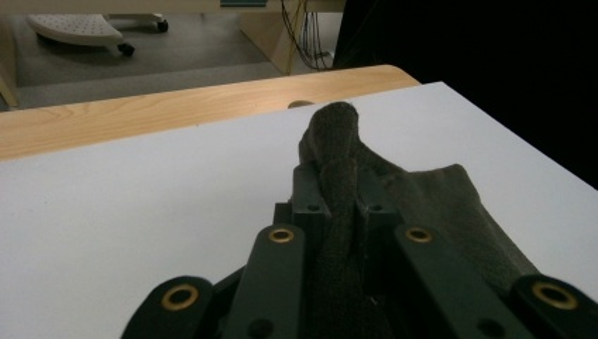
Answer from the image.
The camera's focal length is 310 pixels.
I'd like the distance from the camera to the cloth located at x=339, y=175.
Roughly 9.5 centimeters.
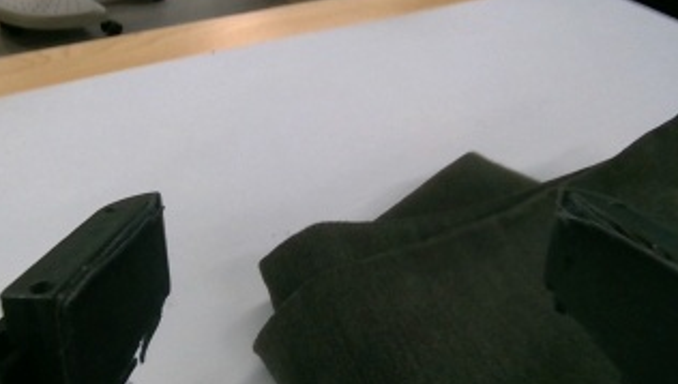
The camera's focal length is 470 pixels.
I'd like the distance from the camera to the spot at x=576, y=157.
Roughly 27.3 centimeters.
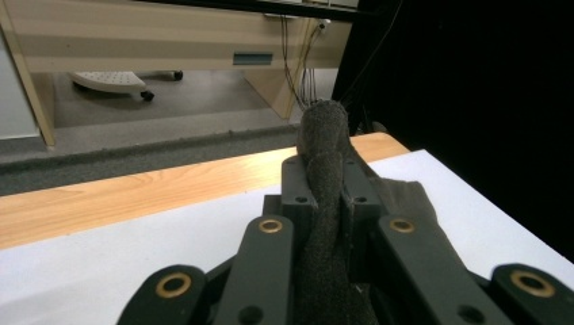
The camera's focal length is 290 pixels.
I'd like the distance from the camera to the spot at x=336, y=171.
Roughly 9.4 centimeters.
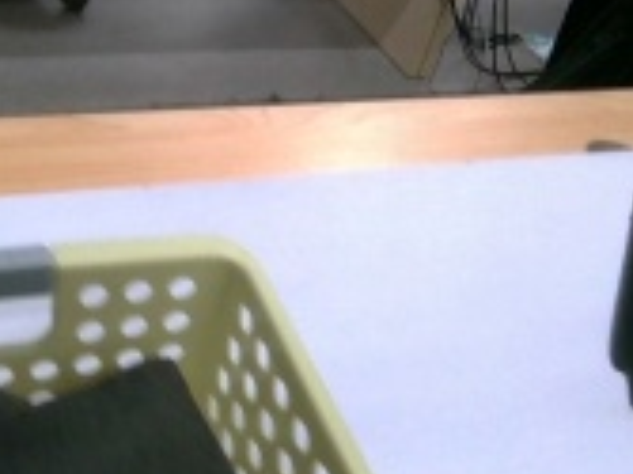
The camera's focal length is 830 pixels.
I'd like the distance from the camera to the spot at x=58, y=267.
Roughly 25.0 centimeters.
